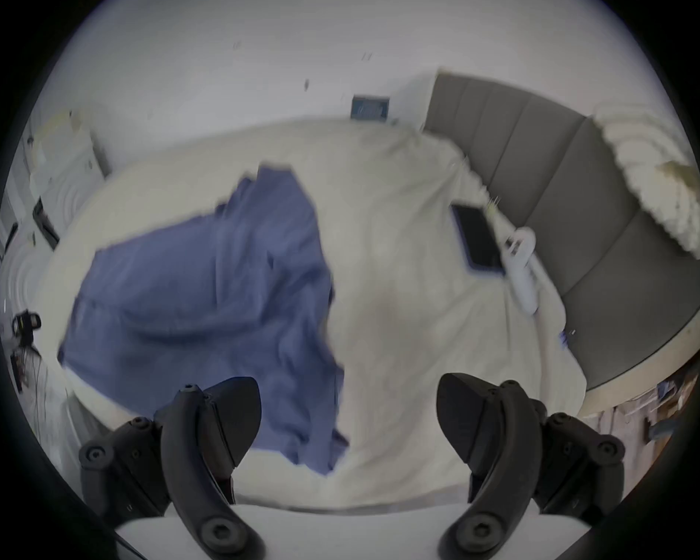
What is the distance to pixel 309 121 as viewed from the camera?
710 mm

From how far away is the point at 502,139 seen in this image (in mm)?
332

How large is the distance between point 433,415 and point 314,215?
331 millimetres

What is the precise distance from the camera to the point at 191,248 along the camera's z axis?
29.5cm

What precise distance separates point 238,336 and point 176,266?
19.0 centimetres

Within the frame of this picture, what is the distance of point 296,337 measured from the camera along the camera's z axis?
0.221 metres

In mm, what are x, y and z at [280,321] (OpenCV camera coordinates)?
(-82, 49, 237)

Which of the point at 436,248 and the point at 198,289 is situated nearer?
the point at 198,289

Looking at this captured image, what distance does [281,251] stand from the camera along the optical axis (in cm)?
30.0

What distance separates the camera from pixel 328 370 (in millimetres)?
210

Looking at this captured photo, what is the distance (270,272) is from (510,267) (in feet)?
1.192

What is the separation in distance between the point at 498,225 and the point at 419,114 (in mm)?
879

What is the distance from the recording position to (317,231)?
322mm

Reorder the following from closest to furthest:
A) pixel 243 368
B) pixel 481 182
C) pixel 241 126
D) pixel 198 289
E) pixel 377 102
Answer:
1. pixel 243 368
2. pixel 198 289
3. pixel 481 182
4. pixel 241 126
5. pixel 377 102

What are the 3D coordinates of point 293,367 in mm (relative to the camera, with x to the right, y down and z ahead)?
(-60, 93, 206)

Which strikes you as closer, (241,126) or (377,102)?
(241,126)

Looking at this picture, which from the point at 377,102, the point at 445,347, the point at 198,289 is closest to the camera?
the point at 445,347

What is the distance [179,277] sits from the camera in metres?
0.266

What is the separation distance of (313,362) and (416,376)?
0.115 meters

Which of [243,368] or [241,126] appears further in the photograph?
[241,126]

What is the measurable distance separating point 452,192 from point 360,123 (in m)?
0.563

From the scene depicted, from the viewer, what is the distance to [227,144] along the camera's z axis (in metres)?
0.568

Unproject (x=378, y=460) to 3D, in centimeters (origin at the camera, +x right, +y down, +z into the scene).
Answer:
(2.9, 18.5, 16.3)
